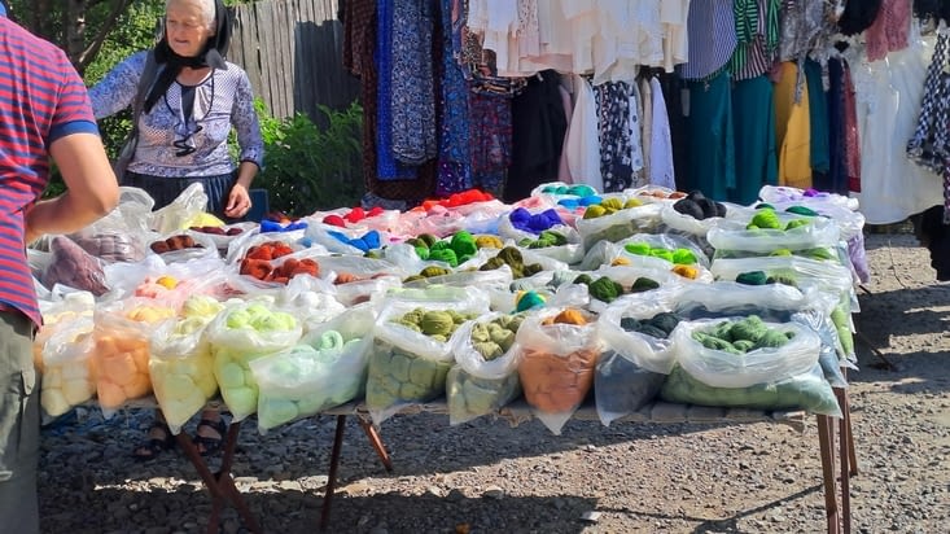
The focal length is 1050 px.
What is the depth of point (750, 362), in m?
2.309
